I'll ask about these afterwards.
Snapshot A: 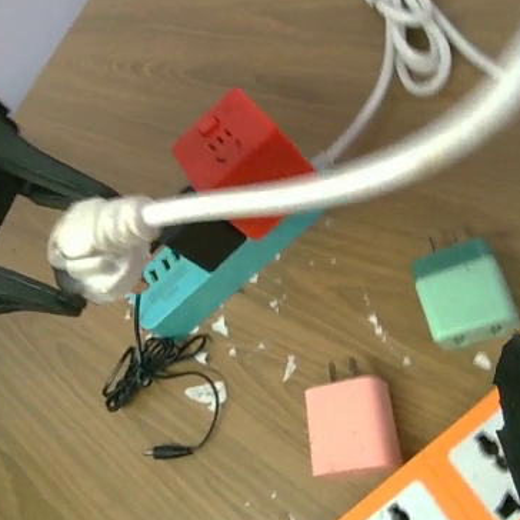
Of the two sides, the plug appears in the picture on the right.
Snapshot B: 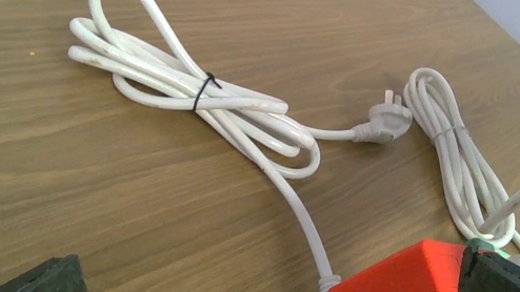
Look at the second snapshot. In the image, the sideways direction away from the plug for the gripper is left.
